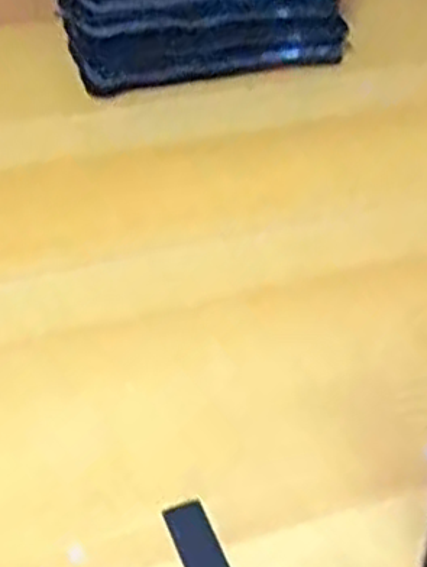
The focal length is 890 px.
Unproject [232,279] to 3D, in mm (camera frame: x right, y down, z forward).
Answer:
(11, -2, 540)

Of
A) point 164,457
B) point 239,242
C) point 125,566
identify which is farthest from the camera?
point 239,242

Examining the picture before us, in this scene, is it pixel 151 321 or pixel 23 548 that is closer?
pixel 23 548

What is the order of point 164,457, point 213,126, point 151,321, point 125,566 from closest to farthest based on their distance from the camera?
point 125,566
point 164,457
point 151,321
point 213,126

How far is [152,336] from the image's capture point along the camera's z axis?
493 mm

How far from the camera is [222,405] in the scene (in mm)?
462

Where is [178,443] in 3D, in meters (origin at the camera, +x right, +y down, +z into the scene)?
(-0.017, 0.079, 0.439)

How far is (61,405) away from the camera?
1.474ft

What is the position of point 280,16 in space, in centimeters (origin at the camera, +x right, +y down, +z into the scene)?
(5.0, -19.7, 69.5)

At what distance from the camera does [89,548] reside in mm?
394

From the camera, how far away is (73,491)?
0.414m

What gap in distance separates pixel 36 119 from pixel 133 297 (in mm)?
212

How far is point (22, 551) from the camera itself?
393 mm

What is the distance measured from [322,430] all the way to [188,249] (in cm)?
15.2

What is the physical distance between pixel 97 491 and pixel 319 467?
11.0cm

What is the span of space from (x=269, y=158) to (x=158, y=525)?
30.5 centimetres

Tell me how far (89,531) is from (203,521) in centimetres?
5.4

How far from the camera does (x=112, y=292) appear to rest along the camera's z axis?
0.515 metres

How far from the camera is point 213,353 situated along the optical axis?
49.0cm

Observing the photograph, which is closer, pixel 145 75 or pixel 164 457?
pixel 164 457

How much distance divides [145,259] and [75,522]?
0.188 meters

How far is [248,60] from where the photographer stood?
69.8cm

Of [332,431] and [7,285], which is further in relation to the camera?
[7,285]
